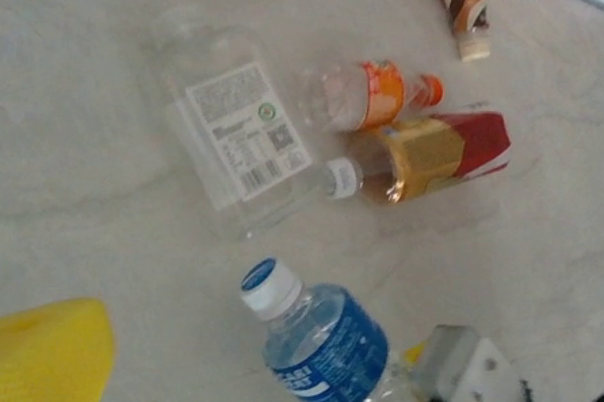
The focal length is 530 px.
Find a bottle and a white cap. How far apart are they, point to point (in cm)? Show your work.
Bottle: pixel (324, 349), depth ≈ 29.1 cm
White cap: pixel (270, 286), depth ≈ 30.2 cm
Gap across the image ≈ 4.5 cm
Depth gap = 30.2 - 29.1 = 1.1 cm
Distance = sqrt(gap across the image^2 + depth gap^2) = sqrt(4.5^2 + 1.1^2) = 4.6 cm
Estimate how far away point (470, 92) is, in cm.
57.4
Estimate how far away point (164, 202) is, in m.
0.371
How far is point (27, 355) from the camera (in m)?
0.072
